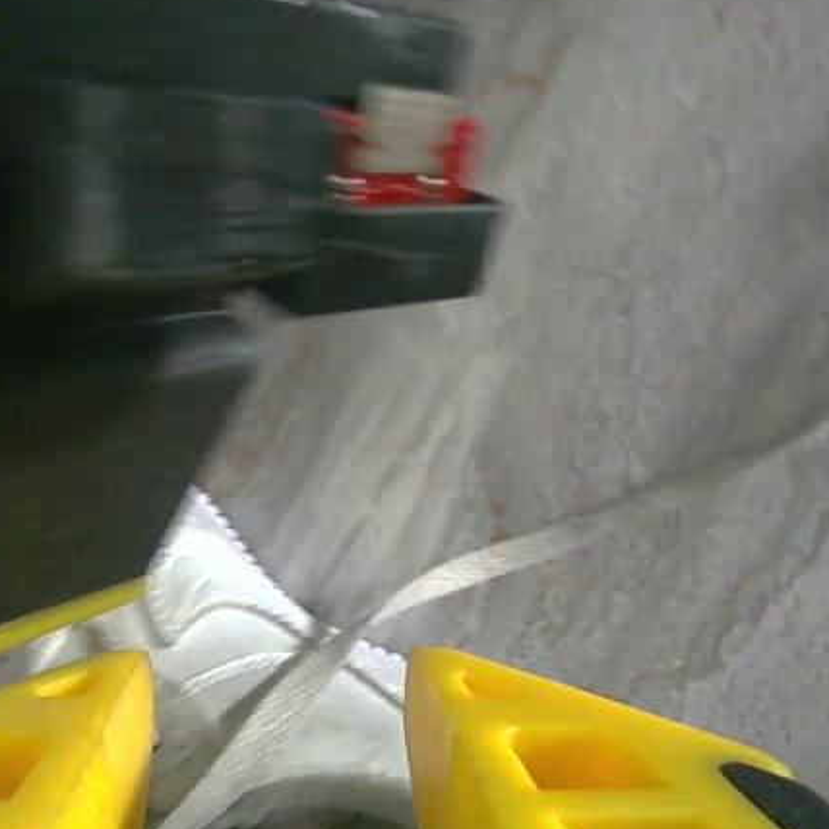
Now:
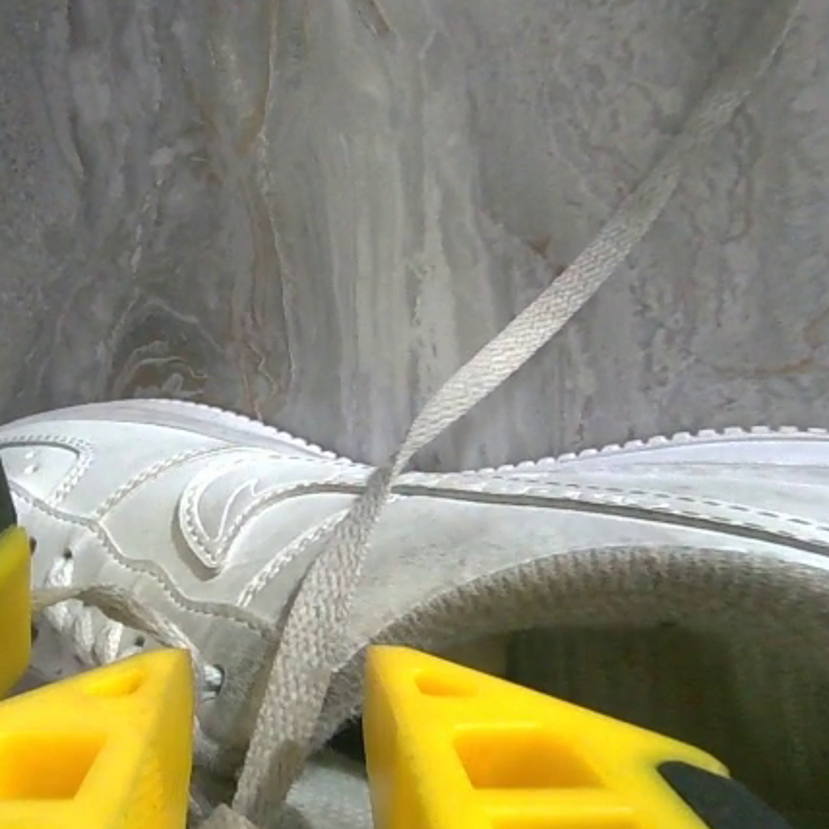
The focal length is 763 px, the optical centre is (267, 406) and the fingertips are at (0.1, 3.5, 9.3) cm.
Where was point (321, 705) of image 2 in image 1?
[230, 809]
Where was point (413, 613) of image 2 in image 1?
[321, 775]
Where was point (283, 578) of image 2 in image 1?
[231, 686]
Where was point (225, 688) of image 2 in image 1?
[158, 756]
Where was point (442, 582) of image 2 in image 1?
[354, 762]
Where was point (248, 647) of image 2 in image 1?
[188, 733]
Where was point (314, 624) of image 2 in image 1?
[257, 745]
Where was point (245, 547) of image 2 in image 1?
[198, 636]
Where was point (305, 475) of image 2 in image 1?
[258, 597]
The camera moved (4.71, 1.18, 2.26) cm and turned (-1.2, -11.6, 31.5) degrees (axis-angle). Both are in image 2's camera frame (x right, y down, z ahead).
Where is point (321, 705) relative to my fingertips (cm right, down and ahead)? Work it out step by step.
Same point in image 1: (230, 809)
Lens distortion: small
With the camera's turn undone = (230, 809) rotated by (1.2, 11.6, -31.5) degrees = (597, 722)
Shift in x = 597 − 321 = 276 px
Pixels from centre = 597 − 267 = 330 px
Depth = (focal length × move right − pixels from centre × move ahead) ÷ shift = (763 × 4.71 − 330 × 2.26) ÷ 276 = (3593.73 − 745.8) ÷ 276 = 2847.93 ÷ 276 = 10.3 cm
Right of the camera = (x − centre x) × depth ÷ focal length = (321 − 267) × 10.3 ÷ 763 = 0.7 cm
Down from the camera = (y − centre y) × depth ÷ focal length = (705 − 406) × 10.3 ÷ 763 = 4.0 cm
Offset = (right, down, depth) − fingertips = (0.7, 4.0, 10.3) − (0.1, 3.5, 9.3) = (0.6, 0.5, 1.0) cm
If I closed now, would that point be between the fingertips? maybe
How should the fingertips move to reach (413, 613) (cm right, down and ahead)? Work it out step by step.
Same point in image 1: (321, 775)
Lens distortion: small
With the camera's turn undone = (321, 775) rotated by (1.2, 11.6, -31.5) degrees = (666, 649)
Shift in x = 666 − 413 = 253 px
Pixels from centre = 666 − 267 = 399 px
Depth = (focal length × move right − pixels from centre × move ahead) ÷ shift = (763 × 4.71 − 399 × 2.26) ÷ 253 = (3593.73 − 901.74) ÷ 253 = 2691.99 ÷ 253 = 10.6 cm
Right of the camera = (x − centre x) × depth ÷ focal length = (413 − 267) × 10.6 ÷ 763 = 2.0 cm
Down from the camera = (y − centre y) × depth ÷ focal length = (613 − 406) × 10.6 ÷ 763 = 2.9 cm
Offset = (right, down, depth) − fingertips = (2.0, 2.9, 10.6) − (0.1, 3.5, 9.3) = (1.9, -0.6, 1.3) cm
If I closed now, would that point be between the fingertips? maybe
